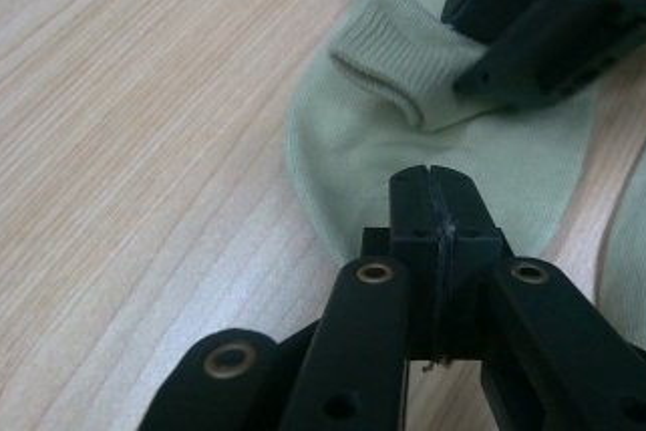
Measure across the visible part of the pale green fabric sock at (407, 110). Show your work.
True size ≈ 8.1 cm
Endpoints: (290, 110), (590, 110)
Size in pixels = 590 - 290 = 300 px
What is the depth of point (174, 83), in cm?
13.7
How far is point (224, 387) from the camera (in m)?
0.052
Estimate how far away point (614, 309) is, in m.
0.101
